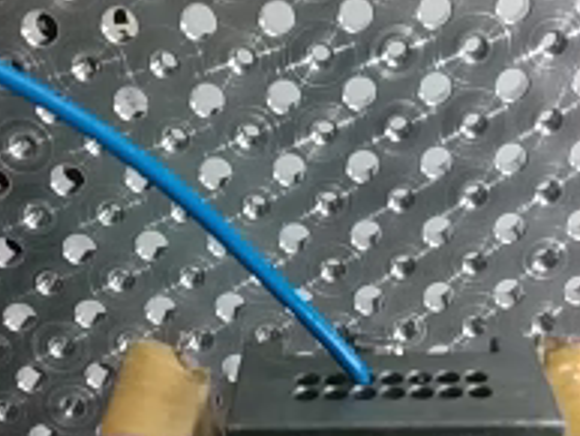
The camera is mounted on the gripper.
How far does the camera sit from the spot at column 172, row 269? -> I'd estimate 10.4 in.
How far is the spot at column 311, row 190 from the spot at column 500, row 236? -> 2.3 in
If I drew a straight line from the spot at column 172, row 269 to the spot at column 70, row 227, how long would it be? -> Close to 1.2 in.
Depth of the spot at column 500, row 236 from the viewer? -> It's 10.3 in away.
